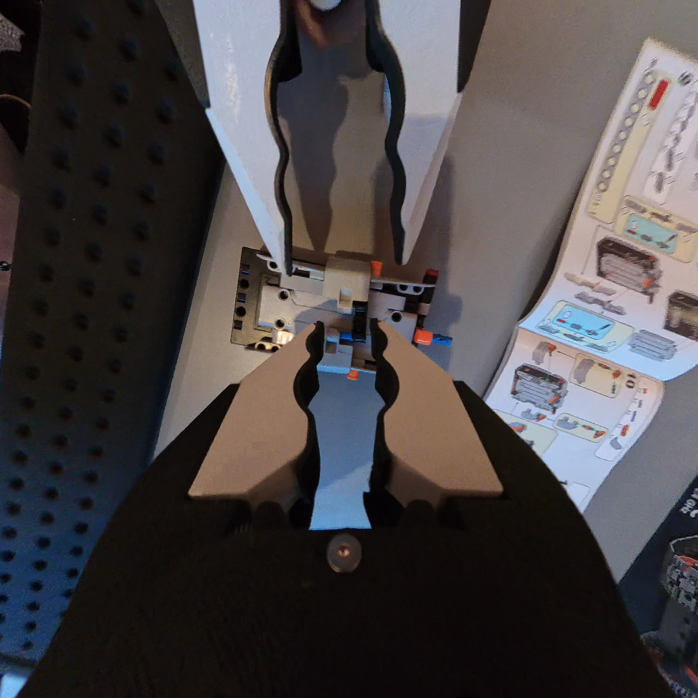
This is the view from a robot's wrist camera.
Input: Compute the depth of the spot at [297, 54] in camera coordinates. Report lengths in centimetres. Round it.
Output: 15 cm from the camera.
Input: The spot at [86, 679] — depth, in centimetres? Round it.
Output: Roughly 4 cm from the viewpoint.
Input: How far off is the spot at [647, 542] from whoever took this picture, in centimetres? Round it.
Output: About 25 cm.
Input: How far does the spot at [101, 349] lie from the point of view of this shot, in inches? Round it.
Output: Somewhere near 7 in.
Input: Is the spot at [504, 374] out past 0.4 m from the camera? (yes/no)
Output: No.
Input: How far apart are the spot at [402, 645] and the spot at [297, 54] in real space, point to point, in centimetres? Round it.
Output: Roughly 22 cm.
